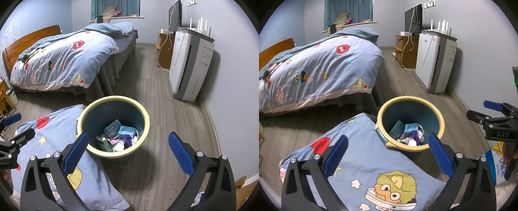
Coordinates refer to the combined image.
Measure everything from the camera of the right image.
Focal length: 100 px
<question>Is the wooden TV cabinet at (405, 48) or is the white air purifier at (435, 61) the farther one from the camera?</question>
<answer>The wooden TV cabinet.</answer>
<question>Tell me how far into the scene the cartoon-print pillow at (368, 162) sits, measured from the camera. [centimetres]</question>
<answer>26.9 centimetres.</answer>
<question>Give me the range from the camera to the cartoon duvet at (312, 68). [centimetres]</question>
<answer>41.7 centimetres.</answer>
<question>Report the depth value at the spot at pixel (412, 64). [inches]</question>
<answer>53.4 inches.</answer>
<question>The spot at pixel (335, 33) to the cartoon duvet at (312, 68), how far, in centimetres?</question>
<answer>35.7 centimetres.</answer>
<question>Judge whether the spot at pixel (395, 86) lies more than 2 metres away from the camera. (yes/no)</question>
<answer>No.</answer>
